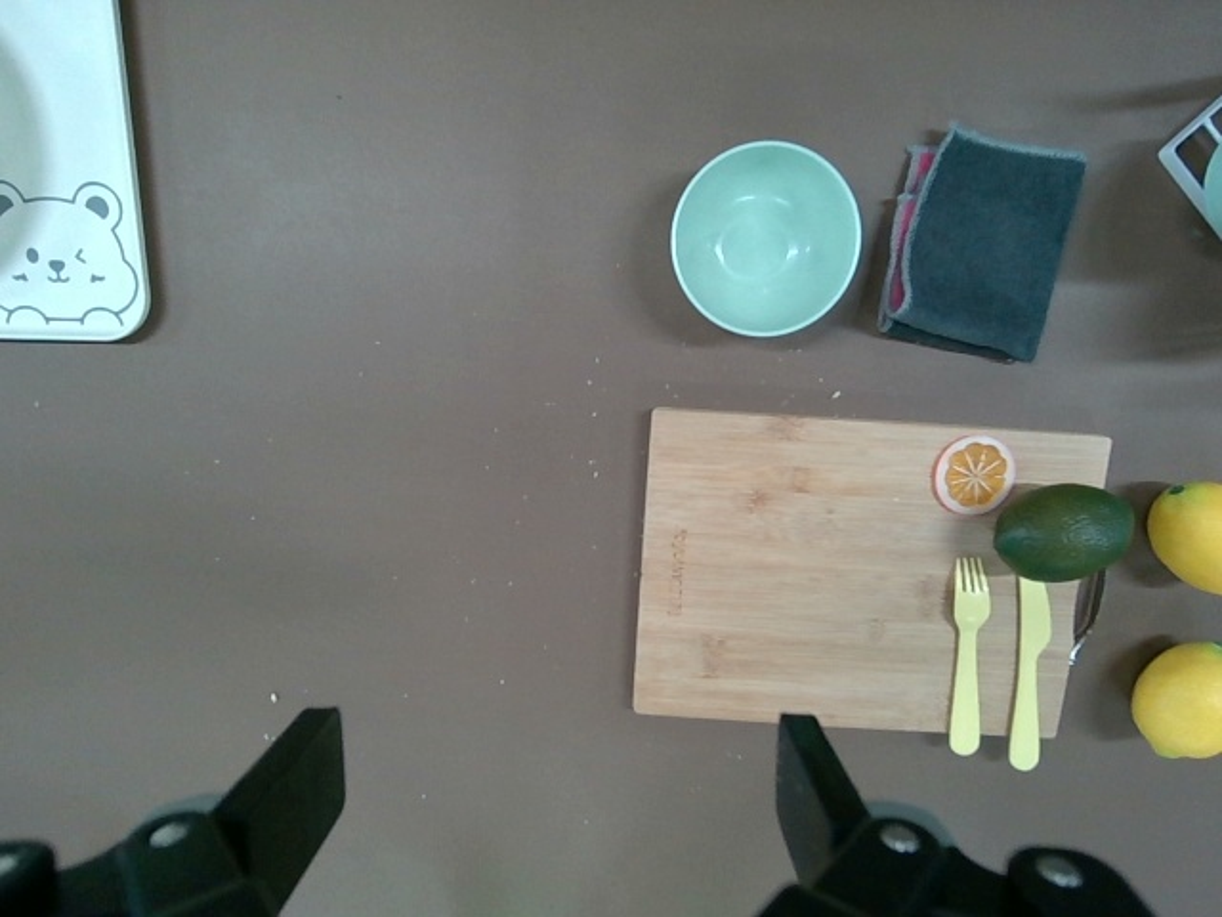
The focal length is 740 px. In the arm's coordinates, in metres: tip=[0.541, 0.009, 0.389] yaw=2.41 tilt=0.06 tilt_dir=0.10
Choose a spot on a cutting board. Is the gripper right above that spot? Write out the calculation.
Cutting board: pixel (799, 549)
Spot straight below the gripper: (618, 456)
Gap right in the picture: about 0.132 m
Gap up in the picture: about -0.068 m
Picture right, in the arm's axes = (cos(yaw), sin(yaw)) = (cos(2.41), sin(2.41)) = (-0.744, 0.668)
Picture up, in the arm's axes = (-sin(yaw), cos(yaw)) = (-0.668, -0.744)
Move = gap right * picture right + gap up * picture up = 0.132 * (-0.744, 0.668) + (-0.068) * (-0.668, -0.744) = (-0.053, 0.139) m
Goal = tip + move = (0.541, 0.009) + (-0.053, 0.139) = (0.488, 0.148) m
Length of the move = sqrt((-0.053)^2 + 0.139^2) = 0.149 m
Lined up (within 0.02 m)? 0.149 >= 0.02, so no
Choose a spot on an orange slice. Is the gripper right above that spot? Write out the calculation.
Orange slice: pixel (974, 472)
Spot straight below the gripper: (618, 456)
Gap right in the picture: about 0.254 m
Gap up in the picture: about -0.010 m
Picture right, in the arm's axes = (cos(yaw), sin(yaw)) = (cos(2.41), sin(2.41)) = (-0.744, 0.668)
Picture up, in the arm's axes = (-sin(yaw), cos(yaw)) = (-0.668, -0.744)
Move = gap right * picture right + gap up * picture up = 0.254 * (-0.744, 0.668) + (-0.010) * (-0.668, -0.744) = (-0.182, 0.177) m
Goal = tip + move = (0.541, 0.009) + (-0.182, 0.177) = (0.359, 0.186) m
Length of the move = sqrt((-0.182)^2 + 0.177^2) = 0.254 m
Lined up (within 0.02 m)? 0.254 >= 0.02, so no
